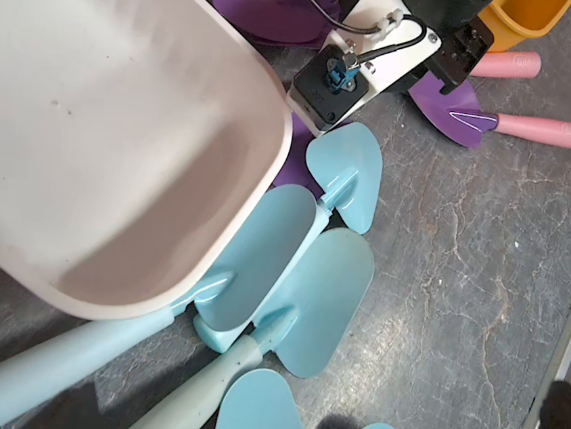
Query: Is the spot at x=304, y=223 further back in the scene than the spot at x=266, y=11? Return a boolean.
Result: false
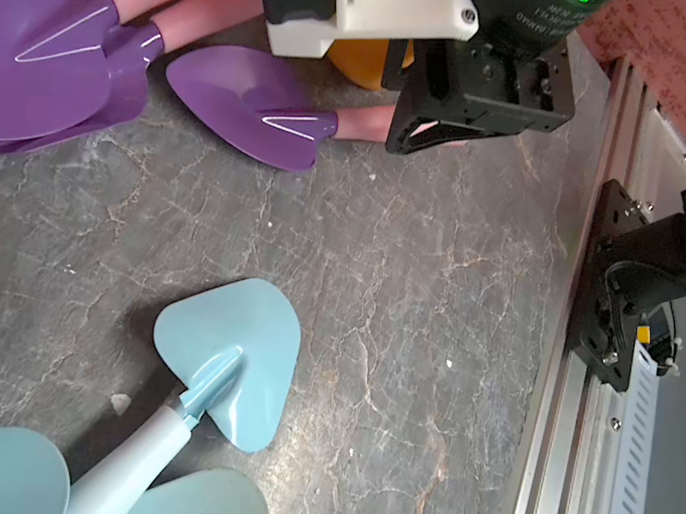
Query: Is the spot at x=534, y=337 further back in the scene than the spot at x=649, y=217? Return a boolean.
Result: false
